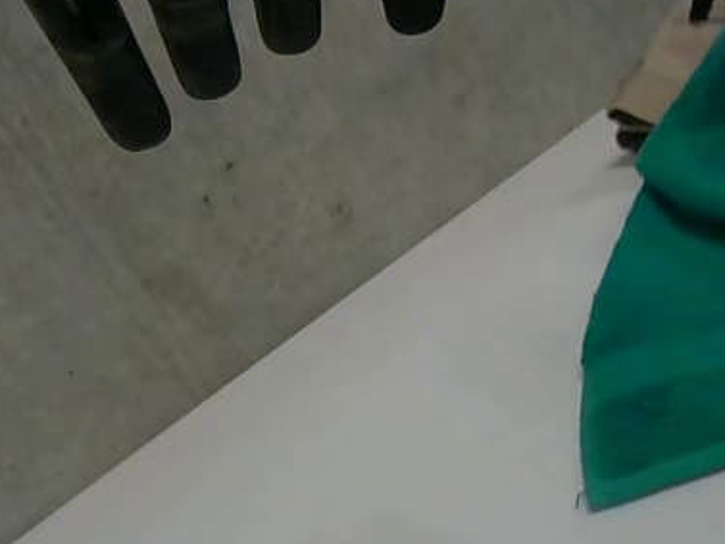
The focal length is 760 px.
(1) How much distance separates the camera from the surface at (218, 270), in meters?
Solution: The depth is 0.707 meters.
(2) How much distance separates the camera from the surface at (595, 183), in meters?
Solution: The depth is 0.694 meters.
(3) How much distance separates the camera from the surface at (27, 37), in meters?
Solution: The depth is 0.627 meters.
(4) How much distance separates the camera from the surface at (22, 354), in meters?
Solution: The depth is 0.625 meters.
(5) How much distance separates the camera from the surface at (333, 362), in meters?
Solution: The depth is 0.644 meters.
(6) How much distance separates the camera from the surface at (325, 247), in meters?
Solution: The depth is 0.761 meters.
